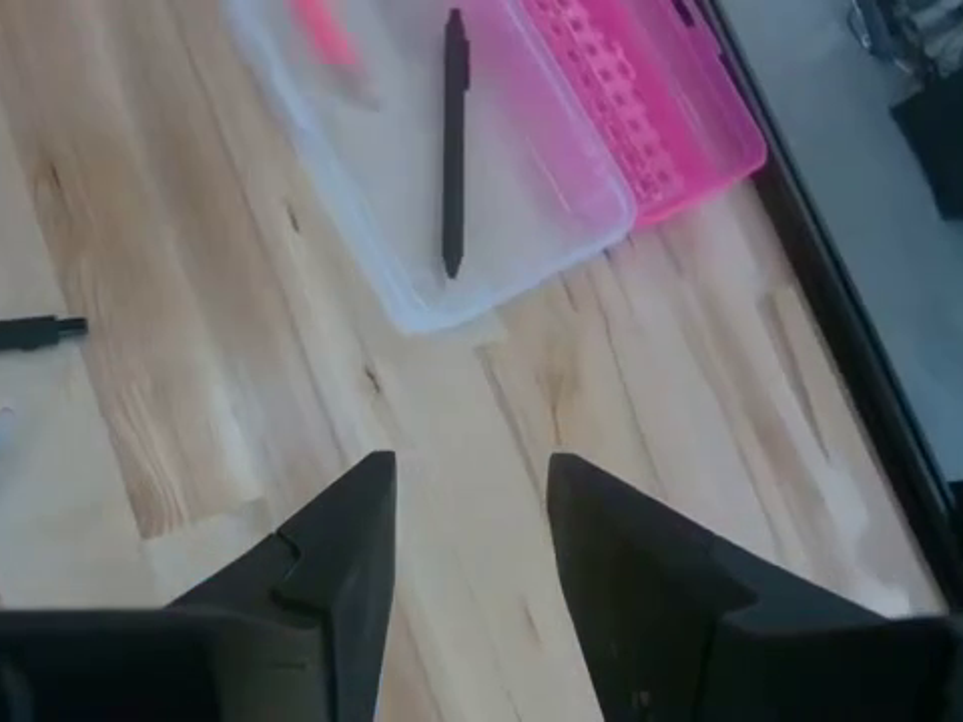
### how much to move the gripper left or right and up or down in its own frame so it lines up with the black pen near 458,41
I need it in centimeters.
right: 1.1 cm, up: 9.4 cm

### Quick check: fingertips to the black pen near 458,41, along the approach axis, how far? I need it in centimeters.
27.1 cm

